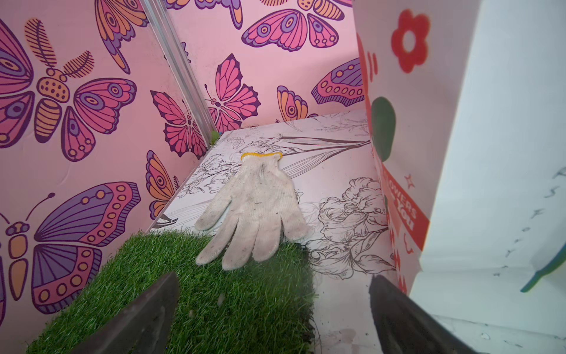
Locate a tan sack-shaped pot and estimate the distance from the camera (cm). no tan sack-shaped pot in this image
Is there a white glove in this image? yes
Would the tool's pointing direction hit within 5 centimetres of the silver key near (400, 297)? silver key not found
